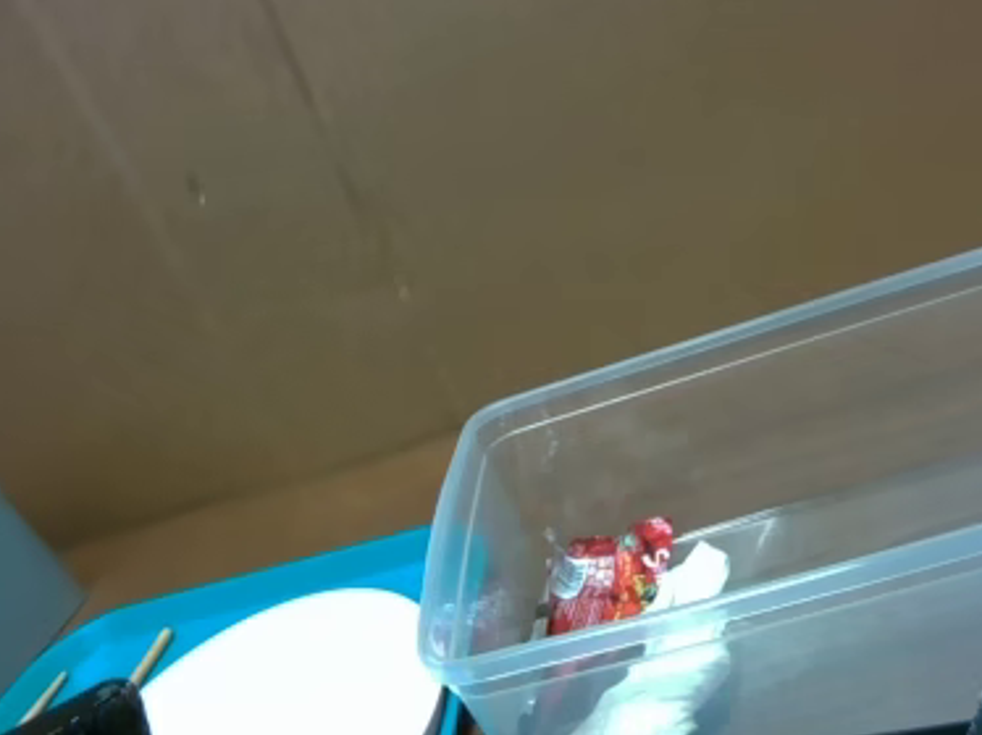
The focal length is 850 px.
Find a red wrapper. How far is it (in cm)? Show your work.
Location: (605, 568)
Opposite edges: (549, 593), (668, 559)
Span in pixels = √((668 - 549)² + (593 - 559)²) = 124 px
True span ≈ 5.8 cm
Distance = focal length × true span / span in pixels = 850 × 5.8 / 124 = 39.8 cm
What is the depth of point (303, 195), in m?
0.583
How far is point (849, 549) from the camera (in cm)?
39.6
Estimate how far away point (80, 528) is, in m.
0.712
